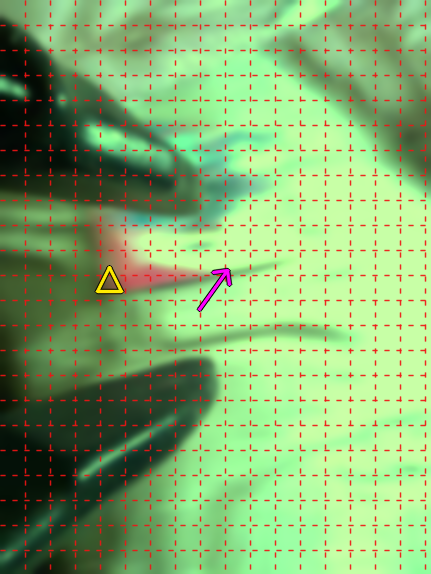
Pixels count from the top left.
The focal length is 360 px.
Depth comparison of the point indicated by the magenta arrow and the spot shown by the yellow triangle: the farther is the point indicated by the magenta arrow.
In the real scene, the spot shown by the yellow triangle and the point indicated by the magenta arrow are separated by 0.12 m, point to point.
